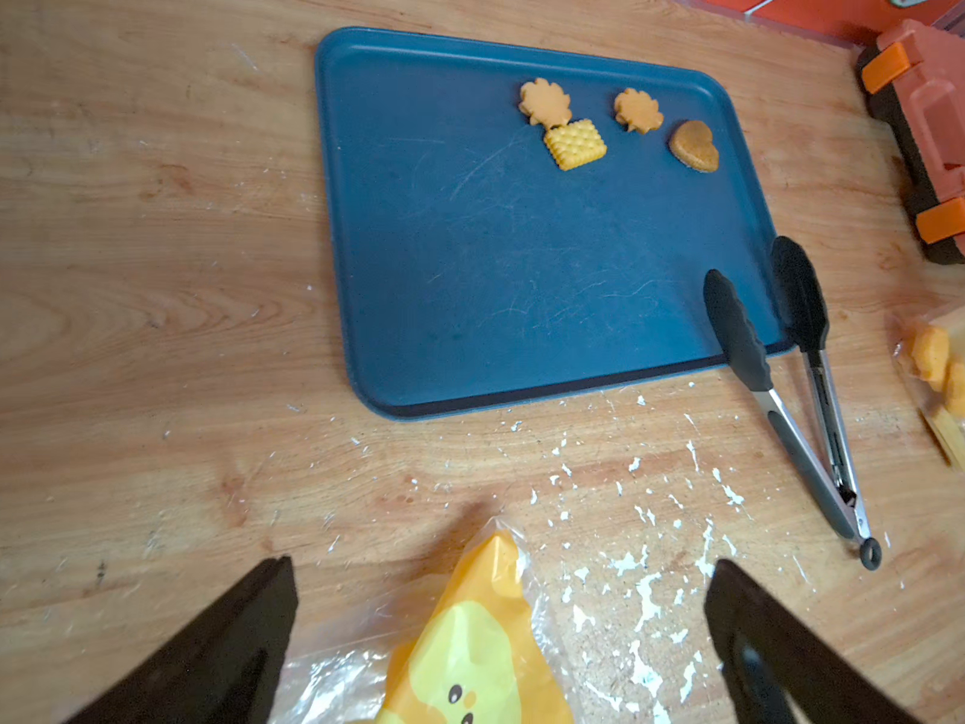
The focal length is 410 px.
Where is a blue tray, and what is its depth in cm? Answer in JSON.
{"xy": [480, 282], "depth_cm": 28.5}
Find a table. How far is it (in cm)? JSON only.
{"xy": [104, 315], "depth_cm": 21.9}
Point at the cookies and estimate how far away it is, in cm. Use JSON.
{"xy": [933, 357], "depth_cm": 38.0}
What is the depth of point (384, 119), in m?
0.293
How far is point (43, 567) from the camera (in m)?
0.189
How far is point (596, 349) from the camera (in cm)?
30.0
